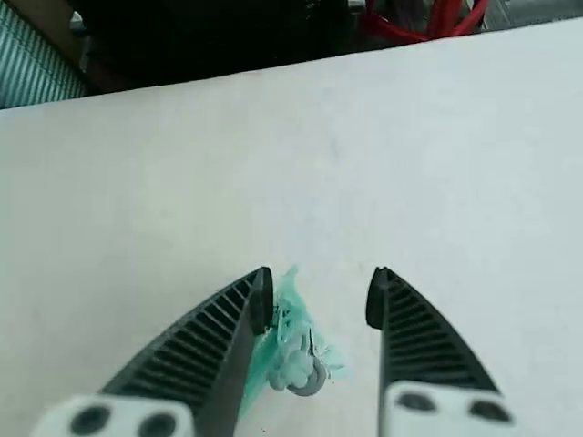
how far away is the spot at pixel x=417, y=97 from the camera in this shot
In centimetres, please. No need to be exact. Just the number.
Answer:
41
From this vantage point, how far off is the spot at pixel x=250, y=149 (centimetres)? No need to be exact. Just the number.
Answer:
41
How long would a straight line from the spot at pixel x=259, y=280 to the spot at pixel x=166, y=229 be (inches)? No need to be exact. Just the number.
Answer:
11
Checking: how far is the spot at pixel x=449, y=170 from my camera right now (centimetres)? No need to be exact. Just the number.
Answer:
38
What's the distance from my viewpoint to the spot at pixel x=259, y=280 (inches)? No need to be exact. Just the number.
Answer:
5
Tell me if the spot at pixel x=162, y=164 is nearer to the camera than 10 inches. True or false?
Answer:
False.
